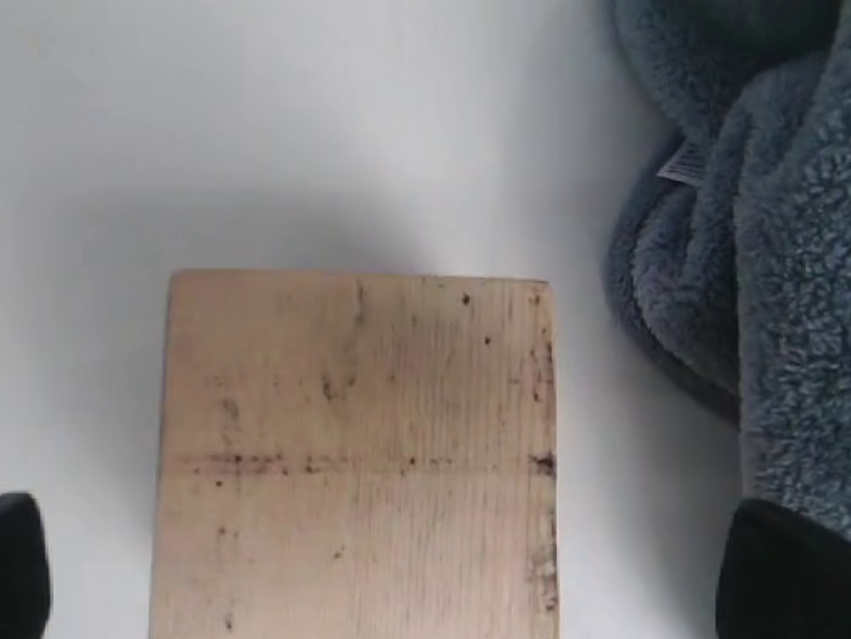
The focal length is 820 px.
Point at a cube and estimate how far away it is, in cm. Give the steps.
Pixel: (355, 482)
Opposite edges: (157, 482), (555, 482)
Size in pixels = 555 - 157 = 398 px
Actual size ≈ 7.6 cm
Distance = focal length · actual size / size in pixels = 820 · 7.6 / 398 = 15.7 cm
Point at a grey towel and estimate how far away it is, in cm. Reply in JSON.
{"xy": [798, 300], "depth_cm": 17.2}
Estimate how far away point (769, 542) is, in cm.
10.7
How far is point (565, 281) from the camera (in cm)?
24.7
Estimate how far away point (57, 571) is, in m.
0.226
